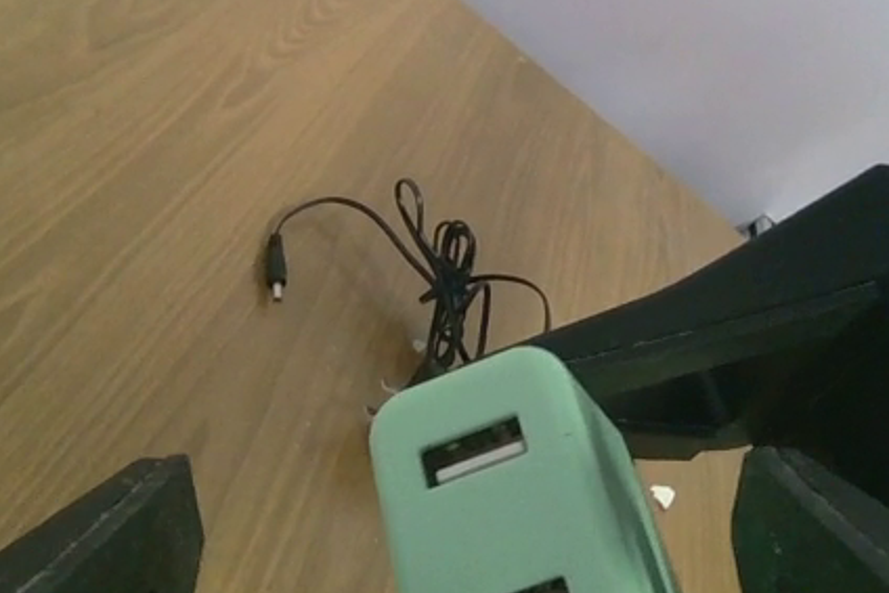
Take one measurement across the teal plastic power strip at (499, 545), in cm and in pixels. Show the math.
True size ≈ 2.8 cm
Edge pixels: (394, 565), (650, 517)
Apparent size = √((650 - 394)² + (565 - 517)²) = 260 px
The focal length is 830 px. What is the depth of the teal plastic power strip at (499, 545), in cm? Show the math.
Distance = focal length × true size / apparent size = 830 × 2.8 / 260 = 8.9 cm
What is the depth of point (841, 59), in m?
0.64
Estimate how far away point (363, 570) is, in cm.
27.9
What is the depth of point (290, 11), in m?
0.47
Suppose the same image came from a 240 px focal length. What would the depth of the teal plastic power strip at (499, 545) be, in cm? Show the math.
Distance = focal length × true size / apparent size = 240 × 2.8 / 260 = 2.6 cm
